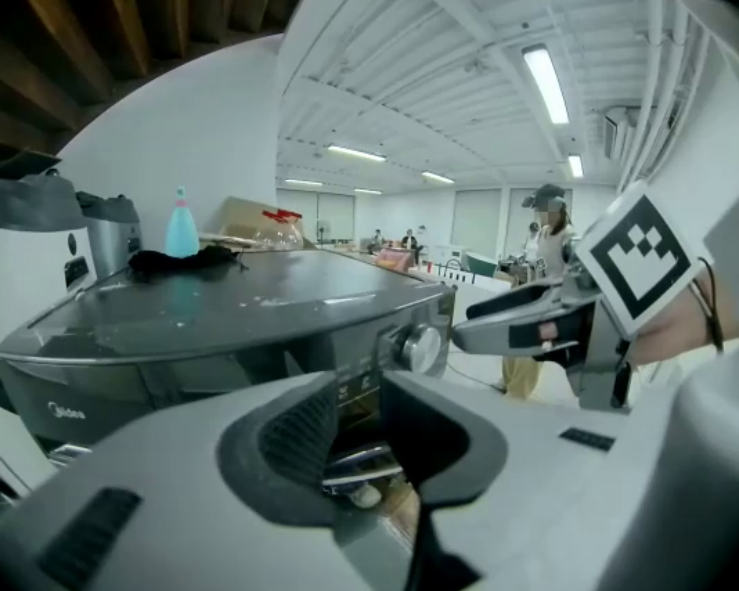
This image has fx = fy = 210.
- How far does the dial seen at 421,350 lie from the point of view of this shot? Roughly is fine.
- About 10 inches from the camera.
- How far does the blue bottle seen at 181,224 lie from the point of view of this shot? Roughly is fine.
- About 14 inches from the camera.
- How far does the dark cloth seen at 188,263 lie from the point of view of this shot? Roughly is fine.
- About 13 inches from the camera.
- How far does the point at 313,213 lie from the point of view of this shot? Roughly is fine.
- About 223 inches from the camera.
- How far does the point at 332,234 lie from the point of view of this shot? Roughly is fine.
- About 225 inches from the camera.
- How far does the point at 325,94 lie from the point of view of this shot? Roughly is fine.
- About 69 inches from the camera.
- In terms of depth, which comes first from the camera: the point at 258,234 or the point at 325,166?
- The point at 258,234, it seems.
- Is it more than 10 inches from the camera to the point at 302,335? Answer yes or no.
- no
